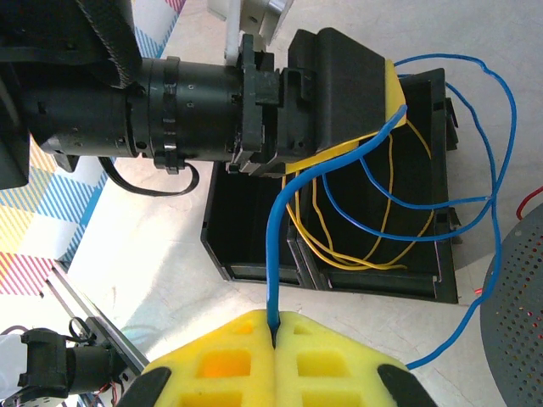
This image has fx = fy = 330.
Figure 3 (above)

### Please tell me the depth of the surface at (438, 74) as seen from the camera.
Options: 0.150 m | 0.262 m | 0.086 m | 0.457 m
0.262 m

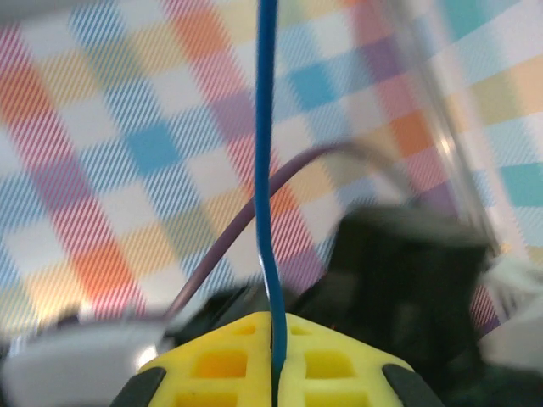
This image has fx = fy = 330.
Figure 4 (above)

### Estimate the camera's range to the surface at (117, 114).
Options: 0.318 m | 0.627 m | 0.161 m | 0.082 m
0.627 m

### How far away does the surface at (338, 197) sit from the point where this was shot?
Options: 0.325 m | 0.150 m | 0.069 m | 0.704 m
0.704 m

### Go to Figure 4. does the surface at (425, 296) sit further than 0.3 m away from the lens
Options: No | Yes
No

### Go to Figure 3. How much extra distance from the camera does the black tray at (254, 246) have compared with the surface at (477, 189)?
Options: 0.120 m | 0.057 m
0.120 m

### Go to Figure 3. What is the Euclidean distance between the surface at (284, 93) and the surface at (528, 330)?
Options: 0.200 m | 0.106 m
0.200 m

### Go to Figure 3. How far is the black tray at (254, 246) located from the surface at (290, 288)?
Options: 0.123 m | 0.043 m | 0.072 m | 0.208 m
0.072 m

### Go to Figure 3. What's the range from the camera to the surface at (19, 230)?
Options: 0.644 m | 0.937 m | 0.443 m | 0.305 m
0.644 m

